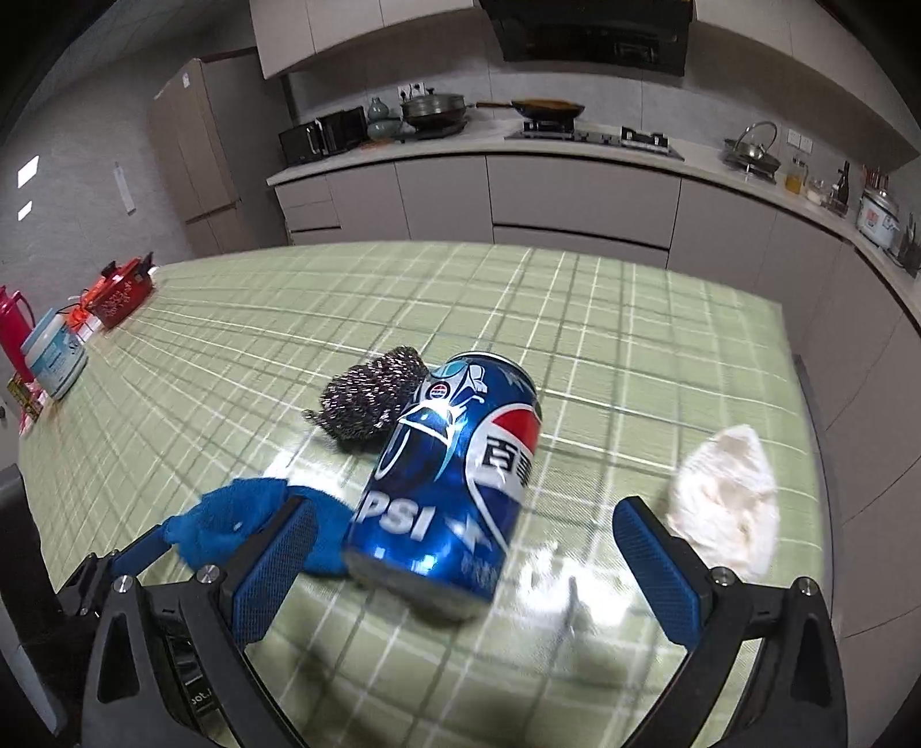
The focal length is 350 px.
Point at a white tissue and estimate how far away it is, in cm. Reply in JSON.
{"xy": [724, 510], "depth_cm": 12.1}
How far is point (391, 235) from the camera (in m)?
1.62
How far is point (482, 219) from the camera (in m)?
1.40
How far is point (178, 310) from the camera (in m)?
0.40
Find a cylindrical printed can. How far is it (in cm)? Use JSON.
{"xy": [430, 533], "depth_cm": 10.8}
